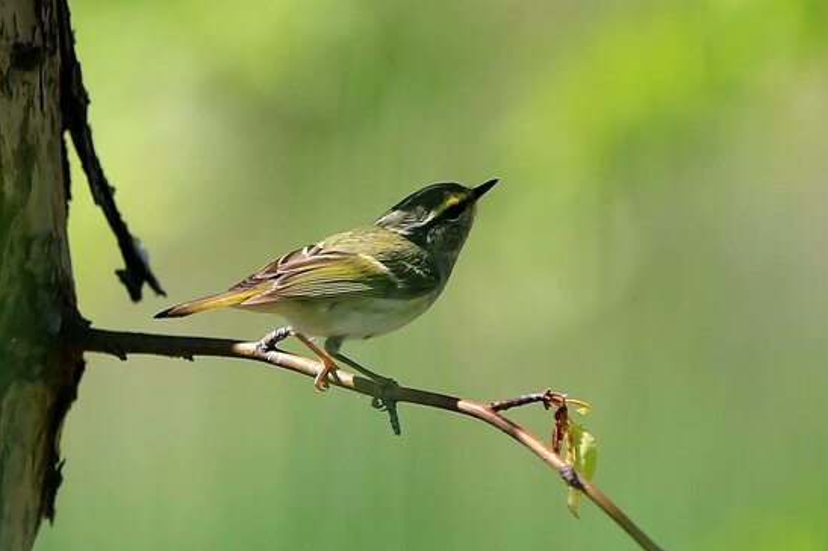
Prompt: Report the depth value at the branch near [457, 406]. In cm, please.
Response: 42.9

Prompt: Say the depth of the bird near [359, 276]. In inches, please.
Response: 19.8

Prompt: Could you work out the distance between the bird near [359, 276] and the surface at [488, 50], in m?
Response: 0.079

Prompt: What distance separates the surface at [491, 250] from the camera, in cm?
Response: 48.3

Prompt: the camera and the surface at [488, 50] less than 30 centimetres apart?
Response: No.

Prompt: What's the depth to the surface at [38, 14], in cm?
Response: 48.3

